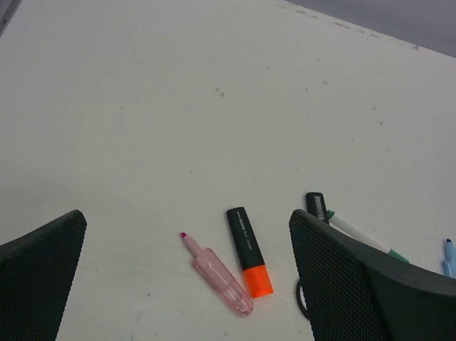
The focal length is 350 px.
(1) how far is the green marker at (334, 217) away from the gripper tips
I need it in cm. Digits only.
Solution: 34.9
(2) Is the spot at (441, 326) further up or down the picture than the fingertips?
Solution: down
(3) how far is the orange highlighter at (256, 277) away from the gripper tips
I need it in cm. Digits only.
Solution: 25.9
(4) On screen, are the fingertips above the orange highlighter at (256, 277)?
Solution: yes
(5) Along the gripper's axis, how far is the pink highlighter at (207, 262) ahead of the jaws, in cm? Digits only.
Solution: 10.1
